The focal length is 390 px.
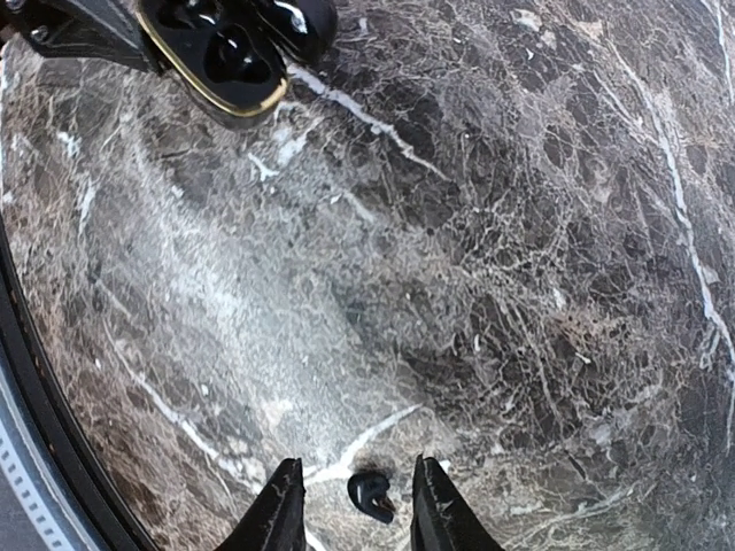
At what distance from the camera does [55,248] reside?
187 millimetres

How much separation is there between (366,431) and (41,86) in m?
0.306

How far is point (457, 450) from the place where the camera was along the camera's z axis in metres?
0.157

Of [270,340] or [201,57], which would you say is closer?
[201,57]

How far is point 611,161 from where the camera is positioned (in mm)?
149

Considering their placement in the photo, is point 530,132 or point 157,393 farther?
point 157,393

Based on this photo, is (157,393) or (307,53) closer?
(307,53)

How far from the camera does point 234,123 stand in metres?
0.092

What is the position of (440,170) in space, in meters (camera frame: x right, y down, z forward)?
(0.035, -0.045, 0.159)

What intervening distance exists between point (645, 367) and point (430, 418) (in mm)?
105

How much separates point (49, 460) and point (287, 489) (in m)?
0.235

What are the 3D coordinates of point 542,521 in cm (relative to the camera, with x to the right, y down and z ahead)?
(9.0, 11.8, 15.0)

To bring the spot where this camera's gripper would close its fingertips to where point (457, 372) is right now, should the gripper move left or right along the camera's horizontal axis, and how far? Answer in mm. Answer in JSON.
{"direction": "right", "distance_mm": 42}

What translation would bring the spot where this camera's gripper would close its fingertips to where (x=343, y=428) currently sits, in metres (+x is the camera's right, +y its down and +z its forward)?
(-0.006, 0.015, 0.070)

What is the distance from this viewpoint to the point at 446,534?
0.060 m

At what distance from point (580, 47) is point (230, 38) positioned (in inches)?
6.53

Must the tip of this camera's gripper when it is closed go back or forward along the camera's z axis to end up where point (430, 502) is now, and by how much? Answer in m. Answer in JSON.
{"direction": "back", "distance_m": 0.020}

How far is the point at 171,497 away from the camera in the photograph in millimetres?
175

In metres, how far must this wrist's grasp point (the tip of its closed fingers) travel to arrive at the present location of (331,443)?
0.075

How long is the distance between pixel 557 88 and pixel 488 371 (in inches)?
5.20

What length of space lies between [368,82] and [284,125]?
1.70 inches

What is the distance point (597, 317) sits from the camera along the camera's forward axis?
0.149 metres

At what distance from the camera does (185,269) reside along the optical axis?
17.4 centimetres

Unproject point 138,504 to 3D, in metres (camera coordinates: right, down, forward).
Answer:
(-0.127, 0.133, 0.178)

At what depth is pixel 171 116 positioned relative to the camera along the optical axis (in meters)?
0.177
